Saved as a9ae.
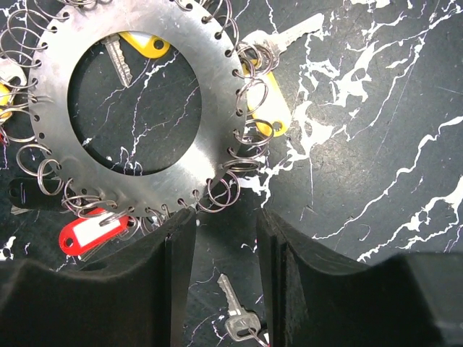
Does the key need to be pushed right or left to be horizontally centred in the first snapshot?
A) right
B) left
A) right
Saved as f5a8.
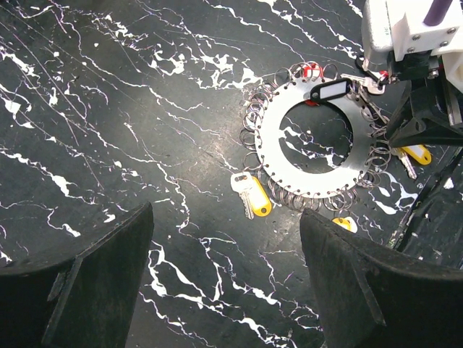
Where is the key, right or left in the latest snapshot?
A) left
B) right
B) right
